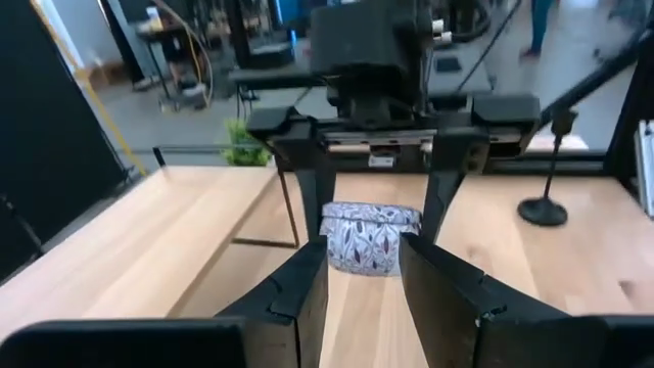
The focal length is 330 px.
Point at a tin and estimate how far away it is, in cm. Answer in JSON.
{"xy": [369, 237], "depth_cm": 18.0}
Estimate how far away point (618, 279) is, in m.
0.406
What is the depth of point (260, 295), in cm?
6.6
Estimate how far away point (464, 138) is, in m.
0.178
